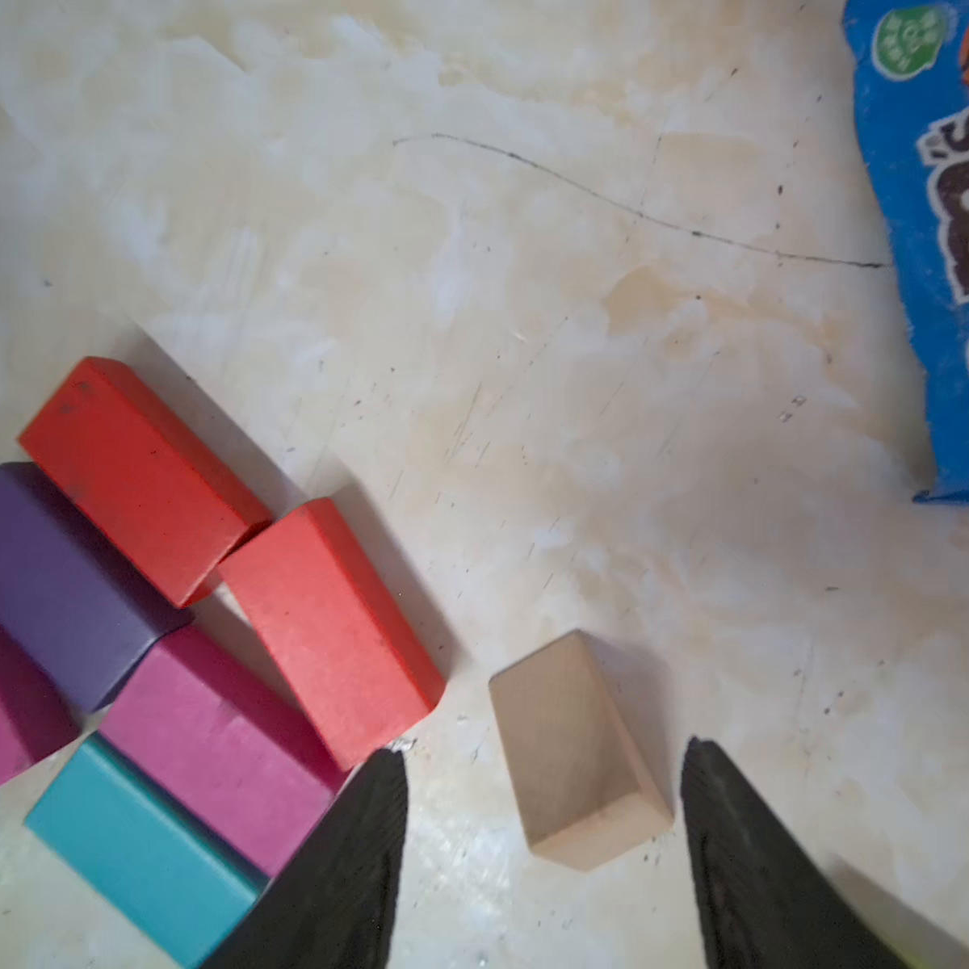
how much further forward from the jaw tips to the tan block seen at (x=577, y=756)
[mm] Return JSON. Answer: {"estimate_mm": 27}
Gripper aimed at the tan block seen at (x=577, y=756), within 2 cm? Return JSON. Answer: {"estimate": false}
